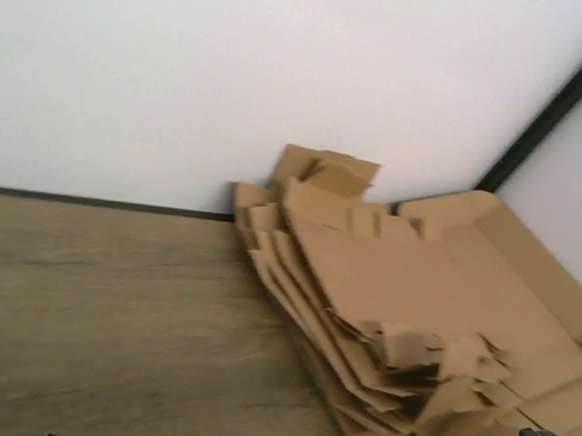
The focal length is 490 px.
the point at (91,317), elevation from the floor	0.0 centimeters
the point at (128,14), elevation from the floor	19.2 centimeters
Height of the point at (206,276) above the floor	0.0 centimeters
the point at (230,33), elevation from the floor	20.9 centimeters
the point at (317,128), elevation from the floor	13.6 centimeters
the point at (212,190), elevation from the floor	1.6 centimeters
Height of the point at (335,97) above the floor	18.2 centimeters
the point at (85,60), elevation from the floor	13.9 centimeters
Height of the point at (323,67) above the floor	21.1 centimeters
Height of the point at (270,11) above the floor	24.2 centimeters
